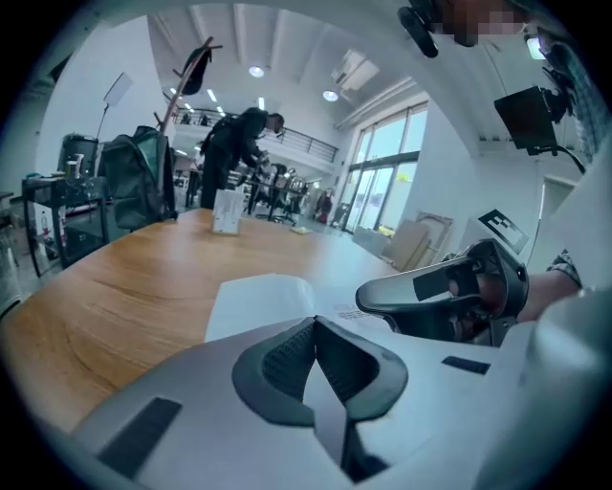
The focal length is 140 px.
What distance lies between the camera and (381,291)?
0.107 meters

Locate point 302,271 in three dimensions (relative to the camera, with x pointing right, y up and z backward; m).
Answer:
(-0.022, -0.067, -0.362)

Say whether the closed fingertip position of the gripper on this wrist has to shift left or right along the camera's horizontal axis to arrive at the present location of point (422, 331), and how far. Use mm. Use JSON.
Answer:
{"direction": "right", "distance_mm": 80}

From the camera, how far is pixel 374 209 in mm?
3911

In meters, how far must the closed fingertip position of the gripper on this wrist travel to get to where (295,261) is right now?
0.302

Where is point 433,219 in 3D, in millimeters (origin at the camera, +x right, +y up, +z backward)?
(2162, 447, -2097)

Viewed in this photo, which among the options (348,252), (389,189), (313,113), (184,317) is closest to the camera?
(184,317)

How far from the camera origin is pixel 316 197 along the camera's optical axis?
549.6cm

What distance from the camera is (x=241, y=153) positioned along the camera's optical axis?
1159 millimetres

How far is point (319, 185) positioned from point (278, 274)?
242.67 inches

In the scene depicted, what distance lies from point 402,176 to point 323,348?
4214 millimetres

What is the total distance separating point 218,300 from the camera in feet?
0.617

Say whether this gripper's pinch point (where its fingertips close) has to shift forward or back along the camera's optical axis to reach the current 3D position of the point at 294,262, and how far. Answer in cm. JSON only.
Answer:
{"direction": "forward", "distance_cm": 28.7}

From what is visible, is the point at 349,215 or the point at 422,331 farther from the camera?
the point at 349,215

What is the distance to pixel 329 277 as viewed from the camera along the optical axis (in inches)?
14.61

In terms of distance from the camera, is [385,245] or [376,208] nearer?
[385,245]

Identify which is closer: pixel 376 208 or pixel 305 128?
pixel 376 208

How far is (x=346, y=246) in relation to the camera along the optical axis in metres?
0.803

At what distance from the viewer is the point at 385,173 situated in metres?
3.647

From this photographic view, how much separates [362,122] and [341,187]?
8.625 ft

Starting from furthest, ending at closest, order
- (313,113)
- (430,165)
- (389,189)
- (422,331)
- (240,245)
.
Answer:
(313,113) > (389,189) > (430,165) > (240,245) > (422,331)

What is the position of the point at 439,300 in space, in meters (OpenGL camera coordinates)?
(0.091, -0.039, -0.079)

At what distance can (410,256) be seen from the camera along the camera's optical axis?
87.86 inches

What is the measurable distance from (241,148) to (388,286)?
1547 millimetres

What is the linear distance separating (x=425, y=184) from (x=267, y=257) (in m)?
3.304

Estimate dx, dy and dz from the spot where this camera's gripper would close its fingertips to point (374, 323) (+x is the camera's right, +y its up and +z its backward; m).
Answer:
(0.101, -0.084, -0.112)

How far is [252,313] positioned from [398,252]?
2.854 m
